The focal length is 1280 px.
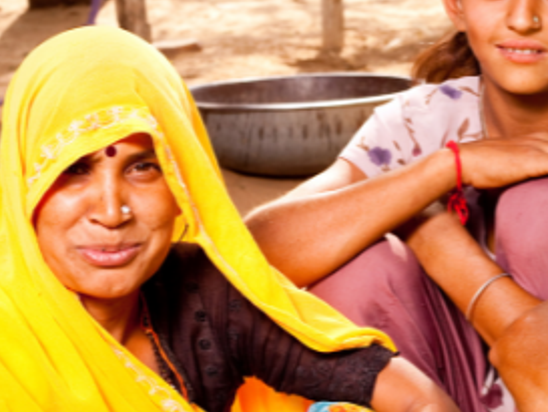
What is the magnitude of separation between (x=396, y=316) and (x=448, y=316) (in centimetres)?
16

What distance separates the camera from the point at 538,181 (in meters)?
2.45

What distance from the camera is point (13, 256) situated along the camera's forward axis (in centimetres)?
206

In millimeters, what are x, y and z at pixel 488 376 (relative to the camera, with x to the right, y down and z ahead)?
(433, 346, 2560)

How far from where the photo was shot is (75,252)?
2040 mm

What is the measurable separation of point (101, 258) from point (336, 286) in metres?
0.62

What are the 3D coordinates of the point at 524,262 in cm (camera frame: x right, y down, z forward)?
(48, 11, 242)

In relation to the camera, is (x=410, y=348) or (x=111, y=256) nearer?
(x=111, y=256)

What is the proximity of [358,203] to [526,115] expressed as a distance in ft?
1.44

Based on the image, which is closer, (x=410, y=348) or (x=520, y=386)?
(x=520, y=386)

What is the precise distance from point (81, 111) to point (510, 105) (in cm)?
104

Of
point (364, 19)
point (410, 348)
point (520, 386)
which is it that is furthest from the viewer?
point (364, 19)

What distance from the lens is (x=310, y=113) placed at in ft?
16.3

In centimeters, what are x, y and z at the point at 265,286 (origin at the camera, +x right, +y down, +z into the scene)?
(-1, 13, 216)

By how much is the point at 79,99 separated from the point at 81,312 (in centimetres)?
33

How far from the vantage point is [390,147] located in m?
2.78

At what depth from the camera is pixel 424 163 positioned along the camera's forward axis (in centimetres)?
255

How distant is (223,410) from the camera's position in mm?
2258

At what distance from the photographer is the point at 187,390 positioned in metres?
2.19

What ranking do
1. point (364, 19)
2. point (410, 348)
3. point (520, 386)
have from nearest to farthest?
1. point (520, 386)
2. point (410, 348)
3. point (364, 19)

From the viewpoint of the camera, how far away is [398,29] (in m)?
9.45

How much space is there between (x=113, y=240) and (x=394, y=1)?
8.71 m
